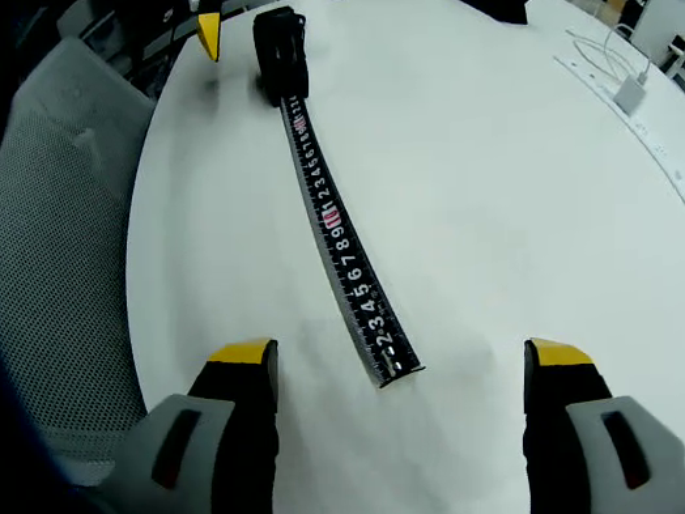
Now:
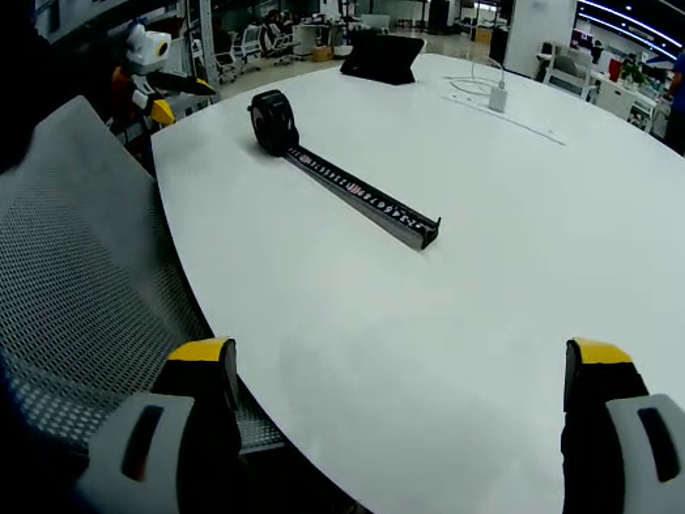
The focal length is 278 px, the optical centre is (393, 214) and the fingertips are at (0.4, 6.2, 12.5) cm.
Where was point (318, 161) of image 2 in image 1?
[314, 130]
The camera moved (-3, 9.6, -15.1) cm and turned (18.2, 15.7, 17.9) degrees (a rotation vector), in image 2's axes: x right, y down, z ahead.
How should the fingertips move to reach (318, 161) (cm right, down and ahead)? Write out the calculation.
Match in image 1: (314, 130)
Lens distortion: small
Corrected for the turn = (314, 130) rotated by (-18.2, -15.7, -17.9) degrees = (216, 259)
Parallax in x = 216 - 318 = -102 px
Pixels from centre = 216 - 393 = -177 px
Depth = (focal length · move right - pixels from centre · move ahead) / parallax = (278 · (-3) - (-177) · (-15.1)) / (-102) = (-834 - 2672.7) / (-102) = -3506.7 / (-102) = 34.4 cm
Right of the camera ≈ -9.6 cm
Down from the camera ≈ -6.8 cm
Offset = (right, down, depth) - fingertips = (-9.6, -6.8, 34.4) - (0.4, 6.2, 12.5) = (-10.0, -13.0, 21.9) cm
Between the fingers? no
